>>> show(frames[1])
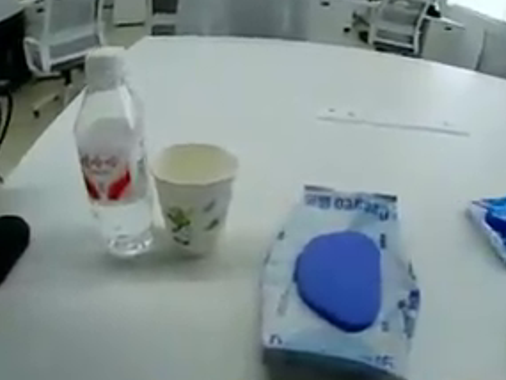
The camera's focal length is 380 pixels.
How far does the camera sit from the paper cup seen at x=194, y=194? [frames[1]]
The camera sees the paper cup seen at x=194, y=194 at a depth of 286 millimetres.
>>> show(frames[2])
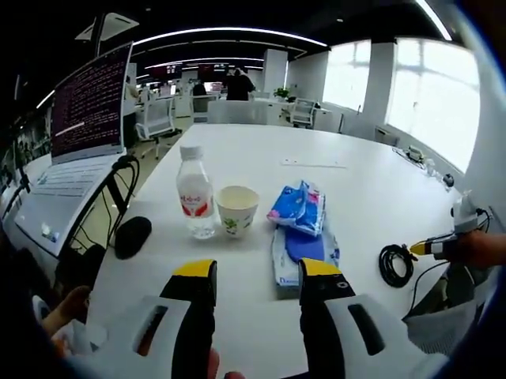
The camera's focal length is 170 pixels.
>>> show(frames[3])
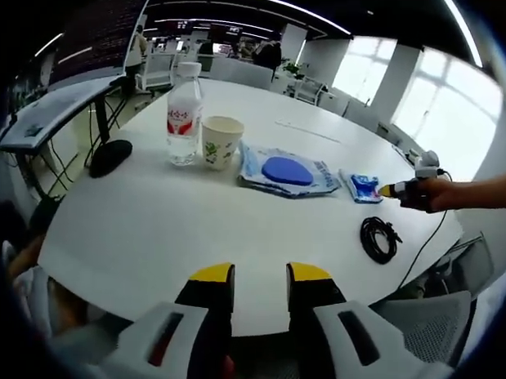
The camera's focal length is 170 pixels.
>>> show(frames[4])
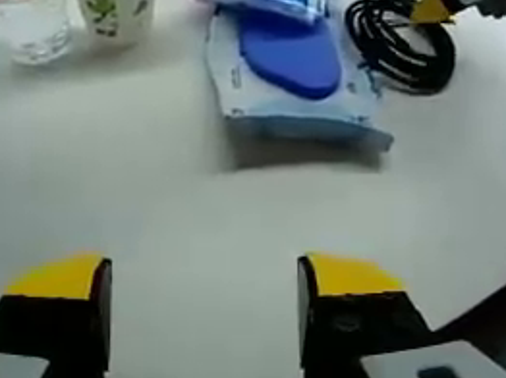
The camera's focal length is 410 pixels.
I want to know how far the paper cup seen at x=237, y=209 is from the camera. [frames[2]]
The paper cup seen at x=237, y=209 appears at a camera distance of 253 millimetres.
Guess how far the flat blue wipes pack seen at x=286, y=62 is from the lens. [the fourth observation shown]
From the look of it, the flat blue wipes pack seen at x=286, y=62 is 276 millimetres from the camera.
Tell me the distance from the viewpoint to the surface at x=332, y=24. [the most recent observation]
The surface at x=332, y=24 is at a depth of 318 millimetres.
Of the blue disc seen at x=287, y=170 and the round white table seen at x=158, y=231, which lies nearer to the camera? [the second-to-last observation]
Between the round white table seen at x=158, y=231 and the blue disc seen at x=287, y=170, the nearer to the camera turns out to be the round white table.
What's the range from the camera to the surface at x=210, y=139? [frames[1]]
The camera's distance to the surface at x=210, y=139 comes out to 519 millimetres.
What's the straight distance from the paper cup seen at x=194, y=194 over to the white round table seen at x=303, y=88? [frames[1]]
The direct distance between the paper cup seen at x=194, y=194 and the white round table seen at x=303, y=88 works out to 505 millimetres.
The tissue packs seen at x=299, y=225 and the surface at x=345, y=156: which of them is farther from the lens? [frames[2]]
Of the tissue packs seen at x=299, y=225 and the surface at x=345, y=156, the more remote from the camera is the surface at x=345, y=156.
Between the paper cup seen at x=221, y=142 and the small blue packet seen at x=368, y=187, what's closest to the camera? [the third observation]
Of the paper cup seen at x=221, y=142 and the small blue packet seen at x=368, y=187, the lower depth value goes to the paper cup.
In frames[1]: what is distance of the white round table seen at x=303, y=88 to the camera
From the look of it, the white round table seen at x=303, y=88 is 726 millimetres from the camera.
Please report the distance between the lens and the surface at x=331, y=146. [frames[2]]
The depth at the surface at x=331, y=146 is 848 millimetres.
